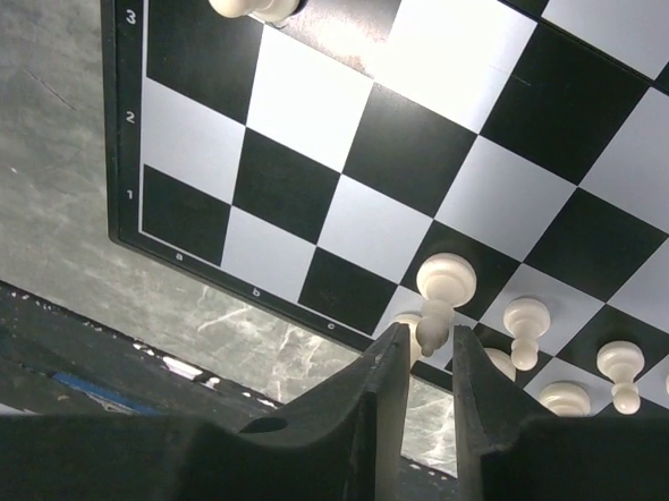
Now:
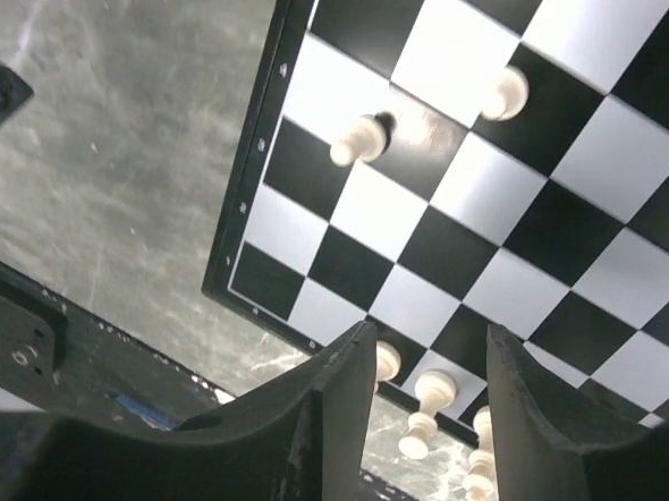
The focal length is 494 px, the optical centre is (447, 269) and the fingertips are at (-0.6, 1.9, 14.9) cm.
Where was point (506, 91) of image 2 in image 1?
out of view
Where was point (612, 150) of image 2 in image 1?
out of view
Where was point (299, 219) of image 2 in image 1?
[207, 124]
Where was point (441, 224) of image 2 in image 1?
[394, 111]
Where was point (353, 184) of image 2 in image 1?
[266, 63]
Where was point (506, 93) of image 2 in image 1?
out of view
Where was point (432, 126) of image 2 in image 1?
out of view
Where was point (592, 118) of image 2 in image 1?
out of view
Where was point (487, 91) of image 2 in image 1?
out of view
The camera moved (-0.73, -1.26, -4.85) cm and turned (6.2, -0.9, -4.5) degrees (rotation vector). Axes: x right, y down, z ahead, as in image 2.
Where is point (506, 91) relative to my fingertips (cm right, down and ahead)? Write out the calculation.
In image 1: out of view, so can't triangulate
Depth by eye ≈ 15.2 cm
Right of the camera = (x - centre x) × depth / focal length = (506 - 447) × 15.2 / 494 = 1.8 cm
Down from the camera = (y - centre y) × depth / focal length = (91 - 269) × 15.2 / 494 = -5.5 cm
From the fingertips = (right, down, depth) - fingertips = (1.8, -5.5, 15.2) - (-0.6, 1.9, 14.9) = (2.4, -7.4, 0.3) cm
Would the fingertips close on that exact spot? no
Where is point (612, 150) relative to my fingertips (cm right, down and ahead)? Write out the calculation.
In image 1: out of view, so can't triangulate
Depth by eye ≈ 16.0 cm
Right of the camera = (x - centre x) × depth / focal length = (612 - 447) × 16.0 / 494 = 5.3 cm
Down from the camera = (y - centre y) × depth / focal length = (150 - 269) × 16.0 / 494 = -3.9 cm
From the fingertips = (right, down, depth) - fingertips = (5.3, -3.9, 16.0) - (-0.6, 1.9, 14.9) = (5.9, -5.8, 1.1) cm
Would the fingertips close on that exact spot? no
